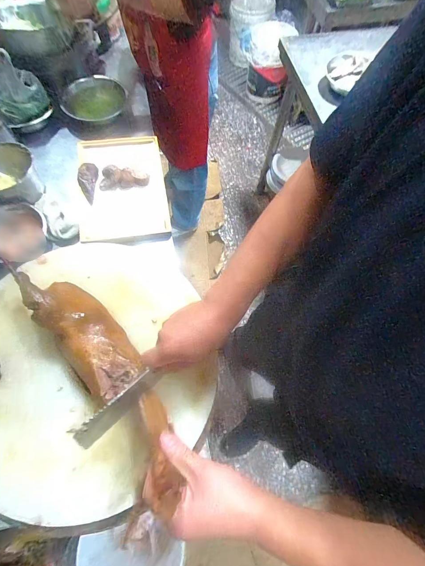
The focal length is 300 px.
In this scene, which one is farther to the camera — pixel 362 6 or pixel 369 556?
pixel 362 6

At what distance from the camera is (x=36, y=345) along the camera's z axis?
1.623 ft

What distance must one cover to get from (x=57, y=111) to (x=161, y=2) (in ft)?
1.395

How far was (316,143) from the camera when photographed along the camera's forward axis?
13.95 inches

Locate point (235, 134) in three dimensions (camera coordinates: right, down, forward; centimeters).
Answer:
(14.3, -94.0, 189.1)

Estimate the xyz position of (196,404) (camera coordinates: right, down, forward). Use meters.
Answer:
(-0.028, 0.204, 0.493)

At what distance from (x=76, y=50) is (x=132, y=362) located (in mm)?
1031

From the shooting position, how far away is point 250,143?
1878 millimetres

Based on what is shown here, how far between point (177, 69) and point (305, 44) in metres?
0.485

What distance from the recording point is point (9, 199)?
2.309ft

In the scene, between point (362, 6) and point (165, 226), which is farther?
point (362, 6)

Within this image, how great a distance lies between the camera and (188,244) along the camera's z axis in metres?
1.529

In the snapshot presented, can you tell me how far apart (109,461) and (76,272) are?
0.339 metres

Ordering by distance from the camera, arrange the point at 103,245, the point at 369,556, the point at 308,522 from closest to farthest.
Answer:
the point at 369,556 → the point at 308,522 → the point at 103,245

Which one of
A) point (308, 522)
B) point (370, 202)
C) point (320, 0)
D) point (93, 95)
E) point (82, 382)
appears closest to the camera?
point (308, 522)

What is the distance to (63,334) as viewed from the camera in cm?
48.0

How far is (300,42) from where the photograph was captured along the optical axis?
1.114 m

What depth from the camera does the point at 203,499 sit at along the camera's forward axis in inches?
12.97

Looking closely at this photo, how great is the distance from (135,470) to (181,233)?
1.208 metres

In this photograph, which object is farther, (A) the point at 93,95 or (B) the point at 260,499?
(A) the point at 93,95

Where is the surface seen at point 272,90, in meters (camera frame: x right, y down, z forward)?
(0.381, -1.239, 1.931)

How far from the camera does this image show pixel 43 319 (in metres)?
0.462

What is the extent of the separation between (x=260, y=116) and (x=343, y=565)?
2155 millimetres
